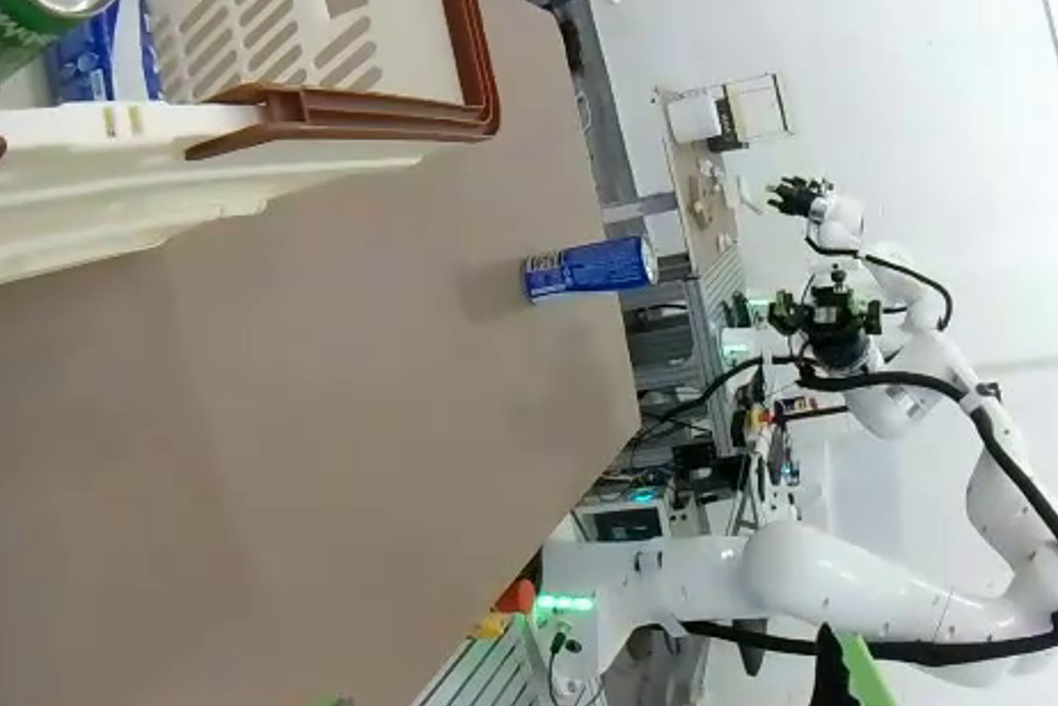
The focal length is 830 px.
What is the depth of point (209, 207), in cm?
30.3
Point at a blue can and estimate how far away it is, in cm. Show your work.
Pixel: (612, 264)
Endpoints: (523, 280), (654, 259)
Size in the image = √((654 - 523)² + (280 - 259)²) = 133 px
Real size ≈ 13.8 cm
Depth = focal length × real size / size in the image = 830 × 13.8 / 133 = 86.1 cm
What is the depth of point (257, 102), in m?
0.19
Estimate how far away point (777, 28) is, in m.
4.00
